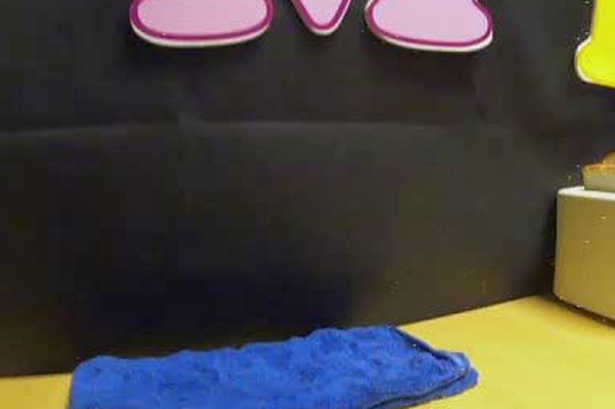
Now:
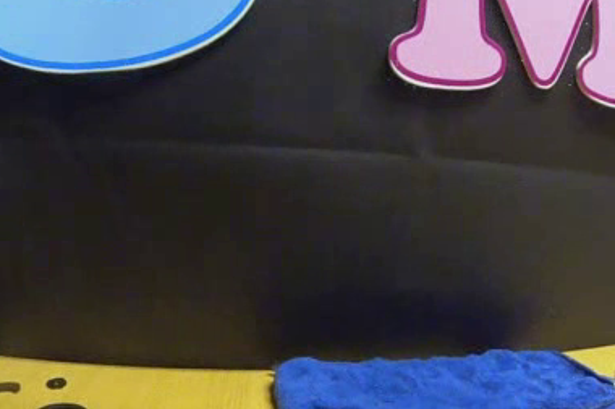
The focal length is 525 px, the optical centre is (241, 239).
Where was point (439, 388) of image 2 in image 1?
[245, 379]
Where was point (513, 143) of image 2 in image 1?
[295, 98]
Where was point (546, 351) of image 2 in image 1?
[378, 327]
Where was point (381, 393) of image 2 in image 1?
[175, 391]
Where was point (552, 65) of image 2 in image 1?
[332, 8]
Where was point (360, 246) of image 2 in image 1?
[127, 230]
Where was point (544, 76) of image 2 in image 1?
[323, 21]
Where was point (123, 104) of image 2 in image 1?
out of view
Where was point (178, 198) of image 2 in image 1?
out of view
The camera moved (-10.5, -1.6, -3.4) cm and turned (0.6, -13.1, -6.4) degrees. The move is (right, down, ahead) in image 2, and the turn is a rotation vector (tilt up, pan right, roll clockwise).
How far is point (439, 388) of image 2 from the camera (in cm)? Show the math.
Same point in image 1: (245, 379)
Lens distortion: too large to triangulate
Depth by eye ~ 47.0 cm
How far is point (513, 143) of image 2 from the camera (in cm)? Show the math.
Same point in image 1: (295, 98)
Lens distortion: too large to triangulate
Depth by eye ~ 44.1 cm
